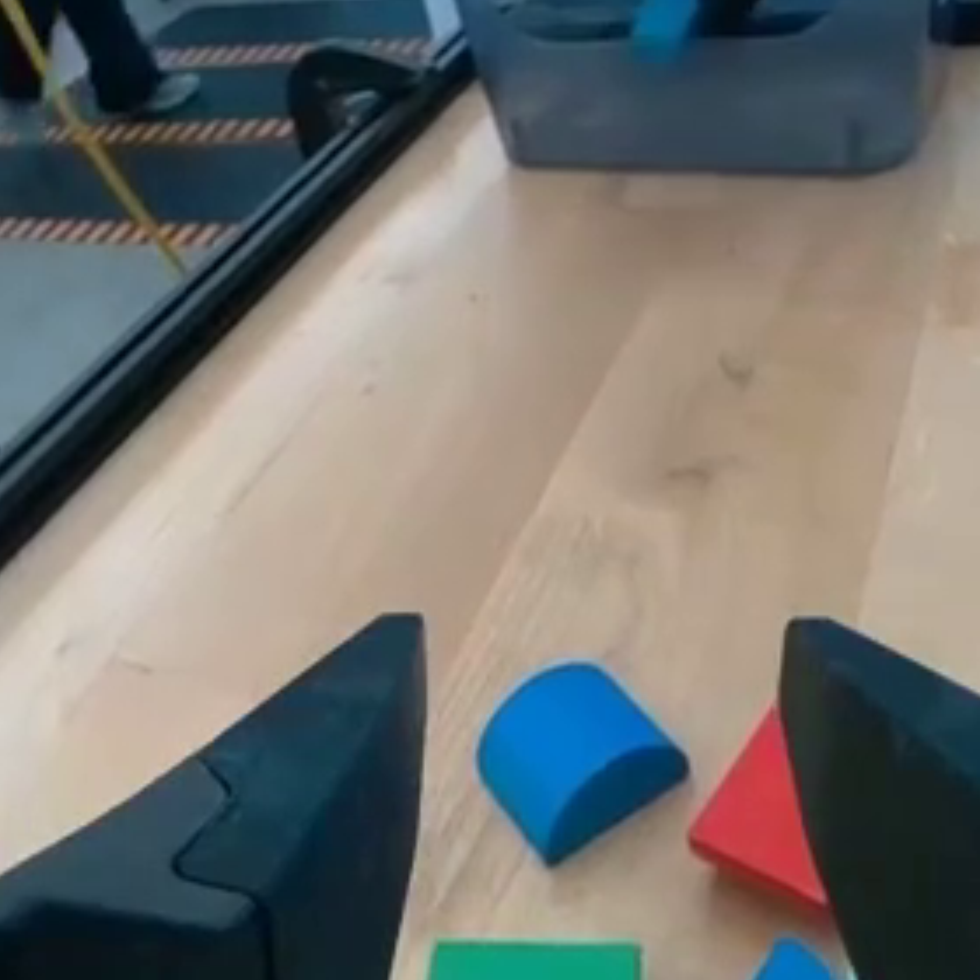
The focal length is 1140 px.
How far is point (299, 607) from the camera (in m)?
0.315
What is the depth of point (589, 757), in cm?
23.4
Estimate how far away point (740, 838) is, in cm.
21.3
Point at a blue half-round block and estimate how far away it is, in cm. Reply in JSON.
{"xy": [579, 761], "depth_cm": 23.4}
